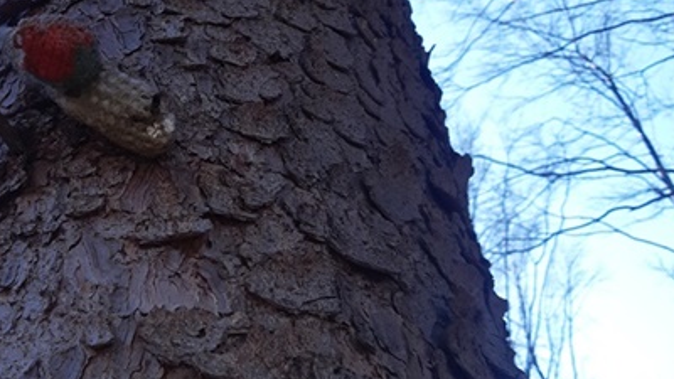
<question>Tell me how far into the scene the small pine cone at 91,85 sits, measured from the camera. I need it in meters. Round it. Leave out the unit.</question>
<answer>0.81</answer>
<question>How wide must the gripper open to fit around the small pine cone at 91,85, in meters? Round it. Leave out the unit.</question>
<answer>0.04</answer>
